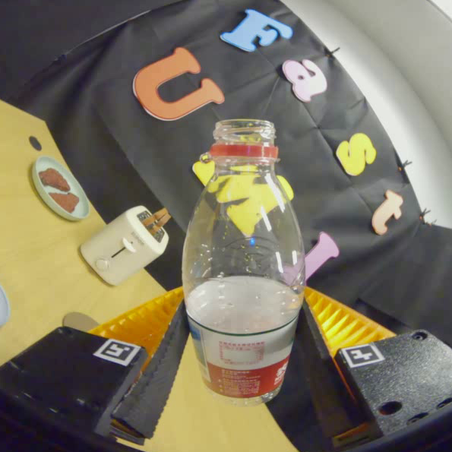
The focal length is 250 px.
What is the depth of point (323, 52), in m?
1.097
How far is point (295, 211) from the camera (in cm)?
98.8
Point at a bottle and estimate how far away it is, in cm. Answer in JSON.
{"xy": [241, 245], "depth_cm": 9.6}
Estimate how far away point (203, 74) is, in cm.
88.1
